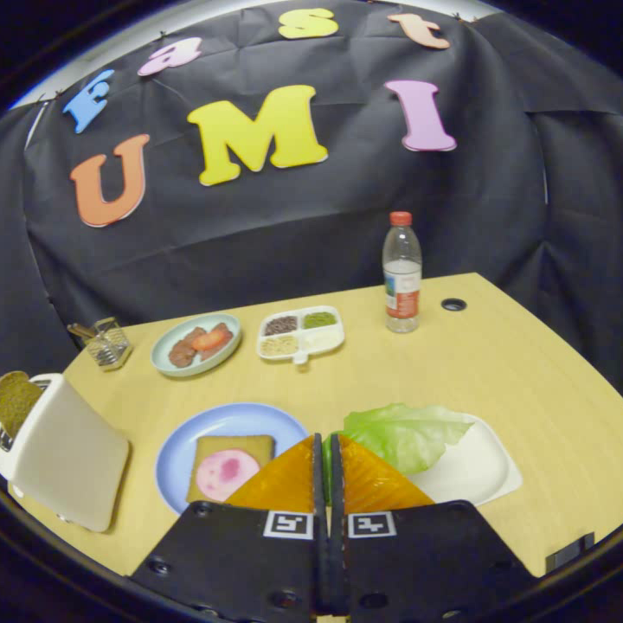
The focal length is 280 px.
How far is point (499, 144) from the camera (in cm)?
58.1
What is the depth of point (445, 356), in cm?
42.2
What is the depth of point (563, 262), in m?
0.654
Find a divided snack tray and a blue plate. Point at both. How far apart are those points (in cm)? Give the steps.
Divided snack tray: at (316, 340), depth ≈ 49.1 cm
Blue plate: at (243, 418), depth ≈ 33.1 cm
Difference across the image ≈ 13.7 cm
Depth difference = 49.1 - 33.1 = 16.0 cm
Distance = sqrt(difference across the image^2 + depth difference^2) = sqrt(13.7^2 + 16.0^2) = 21.1 cm
